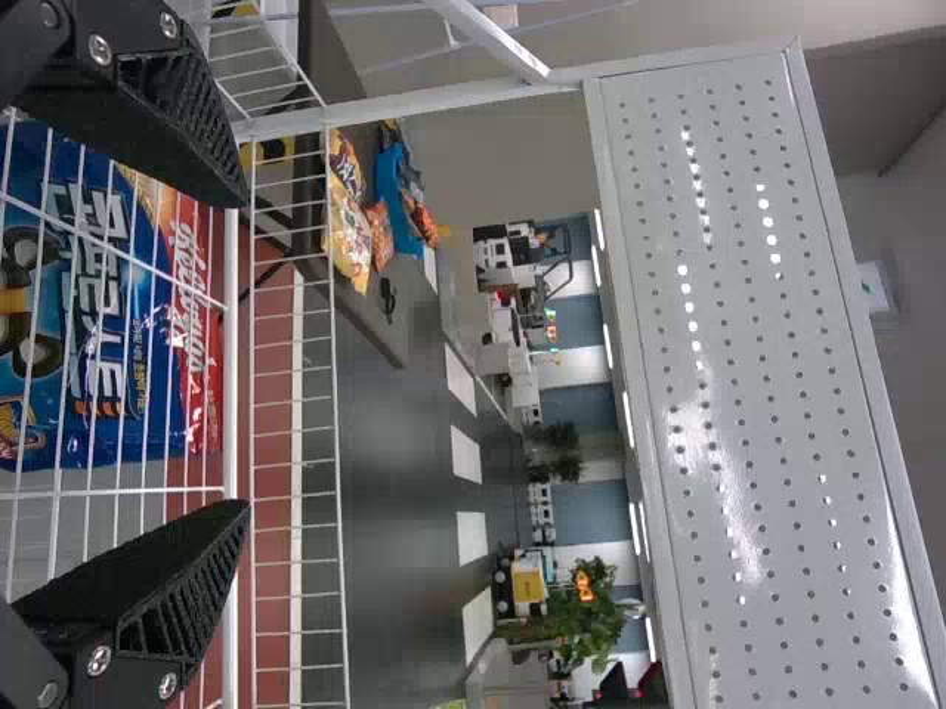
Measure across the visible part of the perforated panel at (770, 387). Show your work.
Actual size ≈ 19.3 cm
Edge pixels: (629, 409), (881, 371)
Size in pixels = √((881 − 629)² + (409 − 371)²) = 255 px
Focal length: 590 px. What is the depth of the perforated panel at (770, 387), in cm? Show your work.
Distance = focal length × actual size / size in pixels = 590 × 19.3 / 255 = 44.7 cm
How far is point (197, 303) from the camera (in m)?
0.498
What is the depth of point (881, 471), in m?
0.425
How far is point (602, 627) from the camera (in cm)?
704.9
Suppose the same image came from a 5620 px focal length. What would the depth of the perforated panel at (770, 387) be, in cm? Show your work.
Distance = focal length × actual size / size in pixels = 5620 × 19.3 / 255 = 425.4 cm
